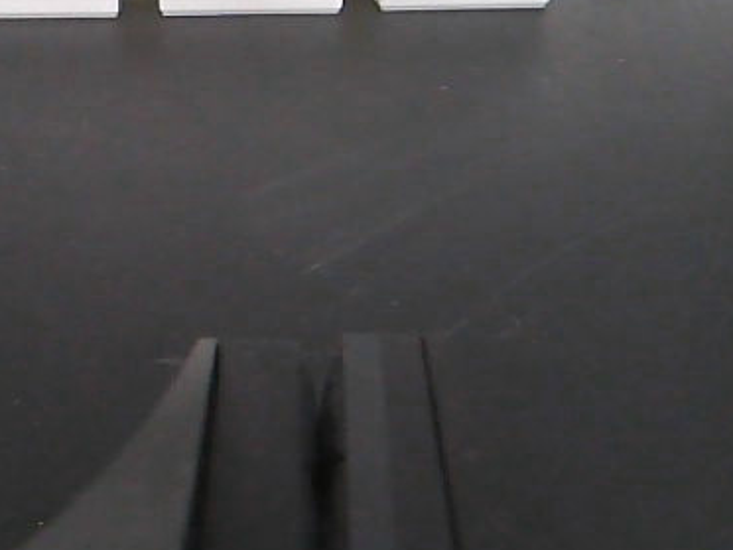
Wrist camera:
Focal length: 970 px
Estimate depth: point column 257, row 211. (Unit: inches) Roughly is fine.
Estimated at 18 inches.

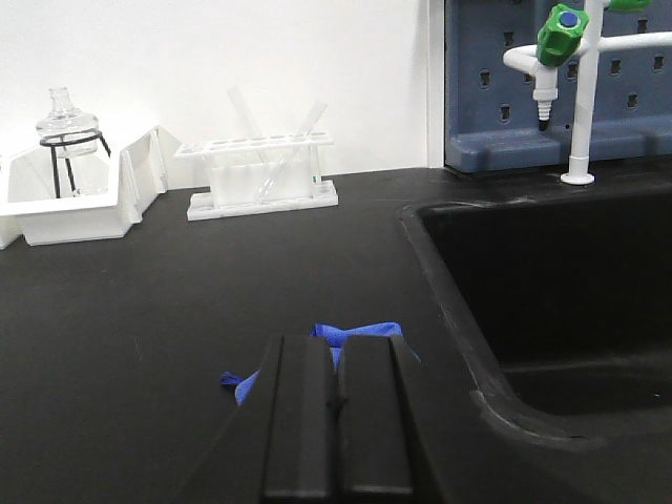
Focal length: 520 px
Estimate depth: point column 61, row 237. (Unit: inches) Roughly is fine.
Estimated at 27 inches.

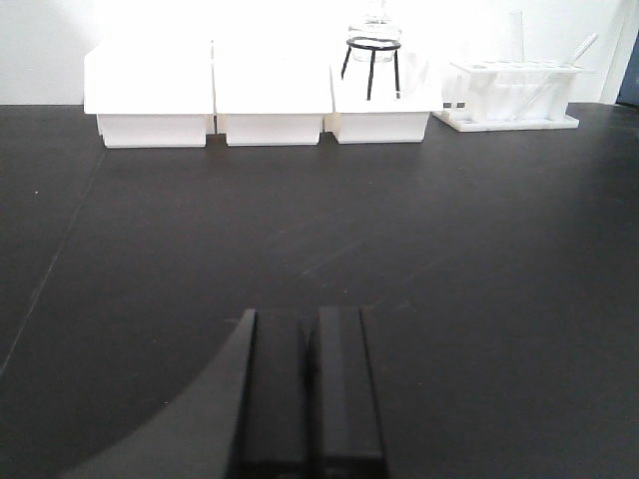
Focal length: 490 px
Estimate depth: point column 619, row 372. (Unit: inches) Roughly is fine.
Estimated at 13 inches.

